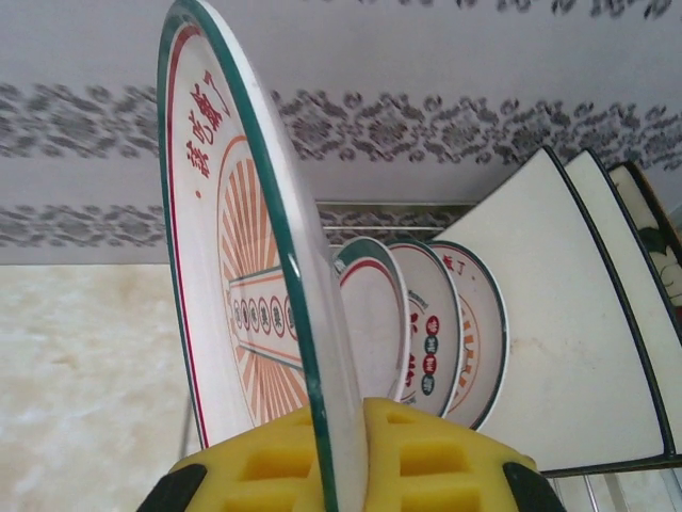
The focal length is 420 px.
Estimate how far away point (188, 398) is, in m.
0.41
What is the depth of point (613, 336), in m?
0.25
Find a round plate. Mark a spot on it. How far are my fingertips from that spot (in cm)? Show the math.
Where the fingertips would meet: at (343, 419), depth ≈ 9.3 cm
Round plate: at (484, 314), depth ≈ 32.0 cm
Forward = object depth − fingertip depth = 32.0 − 9.3 = 22.7 cm
Right of the fingertips ≈ 10.9 cm
Down from the fingertips ≈ 0.6 cm
Straight-line distance = √(forward² + right² + down²) = √(22.7² + 10.9² + 0.6²) = 25.2 cm
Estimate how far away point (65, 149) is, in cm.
33.0
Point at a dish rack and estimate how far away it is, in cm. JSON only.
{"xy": [586, 493], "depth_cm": 39.2}
